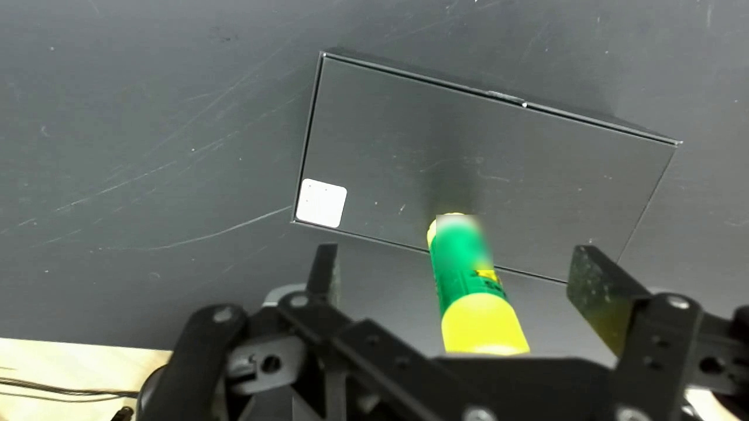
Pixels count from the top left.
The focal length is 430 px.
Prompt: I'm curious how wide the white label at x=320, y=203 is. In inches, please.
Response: 1.0 inches

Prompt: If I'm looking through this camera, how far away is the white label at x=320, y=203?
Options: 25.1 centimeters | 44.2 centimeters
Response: 25.1 centimeters

